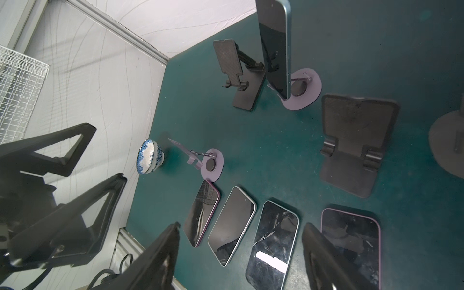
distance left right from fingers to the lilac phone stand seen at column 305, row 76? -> Roughly 13.0 cm to the right.
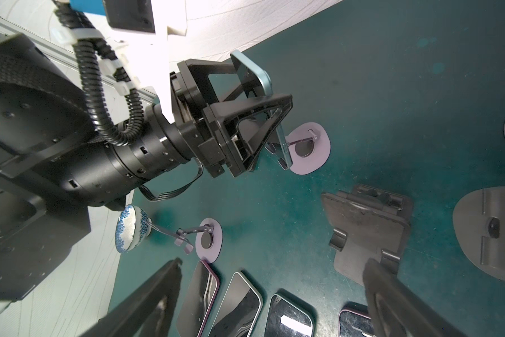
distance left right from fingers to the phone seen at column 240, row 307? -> Roughly 5.1 cm to the left.
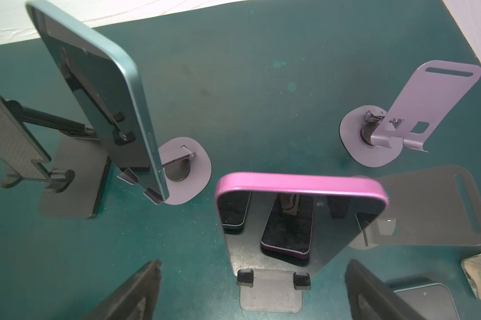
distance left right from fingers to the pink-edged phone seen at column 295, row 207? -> Roughly 1.9 cm to the right.
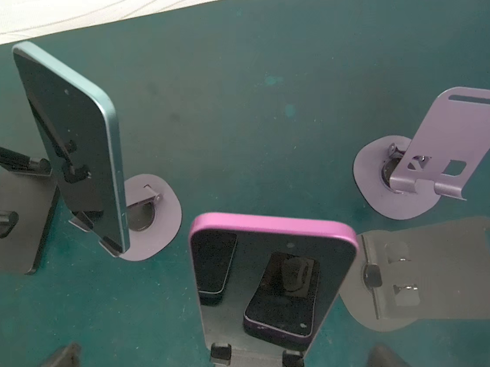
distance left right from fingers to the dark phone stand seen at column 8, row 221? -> Roughly 18.6 cm to the left.
